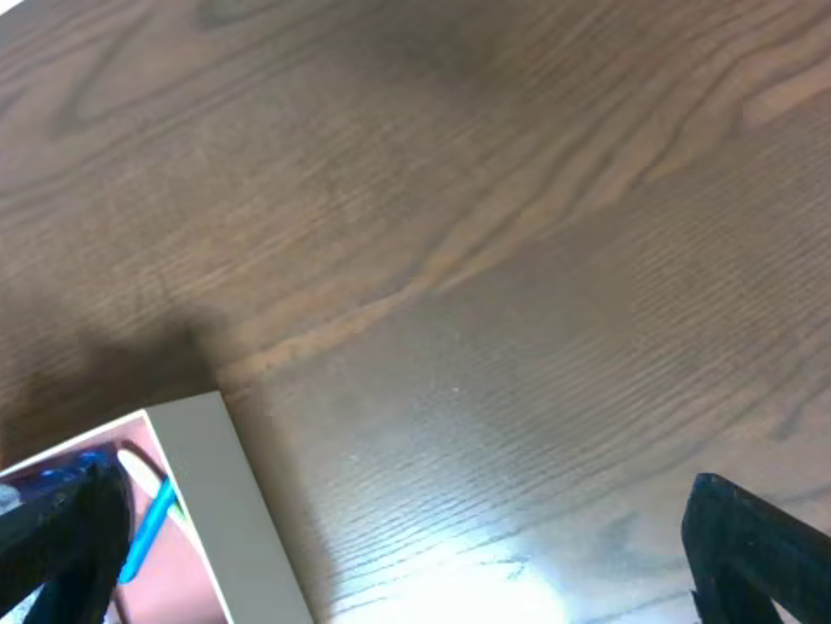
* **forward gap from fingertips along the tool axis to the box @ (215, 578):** 14.4 cm
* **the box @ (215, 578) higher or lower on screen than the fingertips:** lower
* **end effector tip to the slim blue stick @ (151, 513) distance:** 35.4 cm
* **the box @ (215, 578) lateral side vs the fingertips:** left
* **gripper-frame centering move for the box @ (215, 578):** 10.4 cm to the left and 18.8 cm down
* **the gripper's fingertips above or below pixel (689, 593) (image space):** above
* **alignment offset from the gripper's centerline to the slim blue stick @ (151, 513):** 17.6 cm to the left and 21.6 cm down
